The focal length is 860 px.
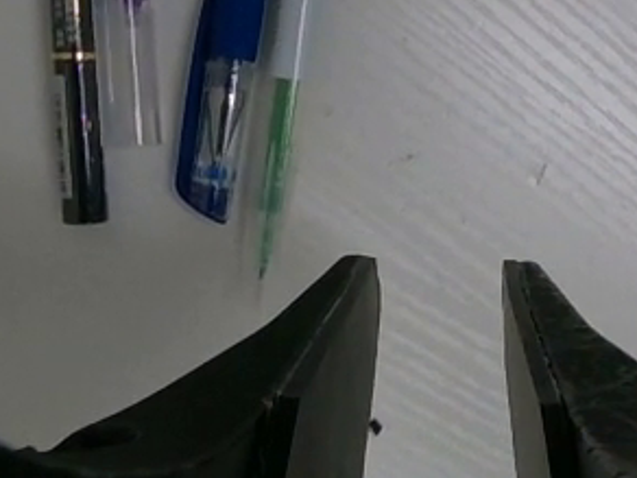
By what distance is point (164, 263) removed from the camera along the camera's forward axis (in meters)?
0.206

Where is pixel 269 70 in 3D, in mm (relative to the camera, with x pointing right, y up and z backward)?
(-11, 38, -197)

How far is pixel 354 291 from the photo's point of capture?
13.2 centimetres

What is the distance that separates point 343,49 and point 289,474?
0.131m

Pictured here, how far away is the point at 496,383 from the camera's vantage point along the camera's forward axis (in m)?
0.220

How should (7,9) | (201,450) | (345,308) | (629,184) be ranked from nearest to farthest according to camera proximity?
1. (201,450)
2. (345,308)
3. (7,9)
4. (629,184)

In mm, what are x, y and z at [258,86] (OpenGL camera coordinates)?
(-13, 35, -198)

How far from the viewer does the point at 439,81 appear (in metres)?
0.206

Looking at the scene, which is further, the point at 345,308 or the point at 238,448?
the point at 345,308

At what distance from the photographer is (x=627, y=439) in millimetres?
70

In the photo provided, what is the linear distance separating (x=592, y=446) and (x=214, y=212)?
0.143m

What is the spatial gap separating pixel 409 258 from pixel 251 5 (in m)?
0.071

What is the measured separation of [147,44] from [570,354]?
131mm

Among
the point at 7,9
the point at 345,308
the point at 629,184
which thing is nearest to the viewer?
the point at 345,308

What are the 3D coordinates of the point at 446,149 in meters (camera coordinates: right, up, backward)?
(0.032, 0.022, -0.209)

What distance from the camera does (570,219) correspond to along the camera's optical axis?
215 mm

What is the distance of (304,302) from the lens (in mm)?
123

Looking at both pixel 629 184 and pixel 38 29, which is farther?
pixel 629 184

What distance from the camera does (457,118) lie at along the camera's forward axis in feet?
0.682

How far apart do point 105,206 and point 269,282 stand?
0.041 meters

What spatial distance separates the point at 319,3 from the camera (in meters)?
0.200
